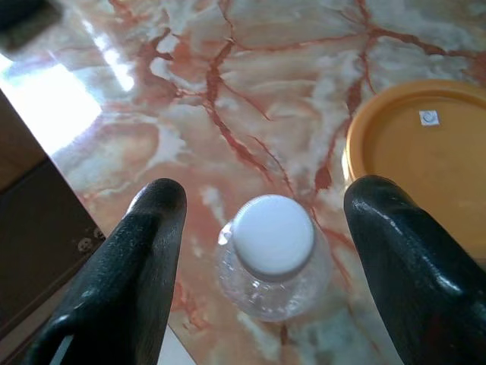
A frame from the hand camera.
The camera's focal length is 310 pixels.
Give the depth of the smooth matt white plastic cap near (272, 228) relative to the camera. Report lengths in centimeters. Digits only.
11
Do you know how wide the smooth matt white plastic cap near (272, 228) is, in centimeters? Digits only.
3
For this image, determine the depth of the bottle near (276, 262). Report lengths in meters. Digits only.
0.10
